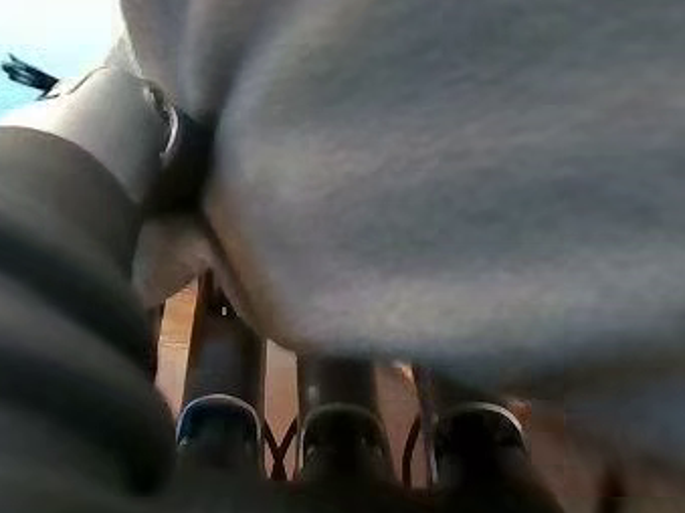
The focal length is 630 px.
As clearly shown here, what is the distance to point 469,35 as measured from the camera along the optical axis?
6.7 centimetres

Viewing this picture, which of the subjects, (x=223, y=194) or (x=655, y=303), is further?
(x=223, y=194)

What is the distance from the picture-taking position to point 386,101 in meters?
0.074

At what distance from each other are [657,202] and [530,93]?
1.5cm

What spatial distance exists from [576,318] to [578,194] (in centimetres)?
1.3

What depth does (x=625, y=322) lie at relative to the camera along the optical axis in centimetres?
6.8

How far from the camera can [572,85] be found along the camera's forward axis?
65mm

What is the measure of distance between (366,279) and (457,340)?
1.3 cm

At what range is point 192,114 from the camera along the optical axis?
95 mm

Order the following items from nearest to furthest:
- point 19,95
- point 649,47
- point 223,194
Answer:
point 649,47 < point 223,194 < point 19,95

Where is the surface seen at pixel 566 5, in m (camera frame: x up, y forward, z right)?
(0.025, 0.063, 0.022)

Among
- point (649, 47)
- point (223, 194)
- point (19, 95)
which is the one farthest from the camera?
point (19, 95)

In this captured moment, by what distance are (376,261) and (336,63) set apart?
0.083 ft

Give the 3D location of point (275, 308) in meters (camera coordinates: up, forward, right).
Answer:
(-0.008, 0.094, -0.010)

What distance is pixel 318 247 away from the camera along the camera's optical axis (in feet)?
0.279

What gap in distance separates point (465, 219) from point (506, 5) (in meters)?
0.023

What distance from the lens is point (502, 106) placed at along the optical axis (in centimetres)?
6.8

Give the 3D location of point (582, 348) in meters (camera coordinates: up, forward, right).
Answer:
(-0.009, 0.071, 0.024)

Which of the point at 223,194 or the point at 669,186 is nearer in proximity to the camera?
the point at 669,186

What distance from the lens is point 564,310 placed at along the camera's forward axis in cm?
7.0

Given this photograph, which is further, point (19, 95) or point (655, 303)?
point (19, 95)

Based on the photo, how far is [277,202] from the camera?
3.42 inches
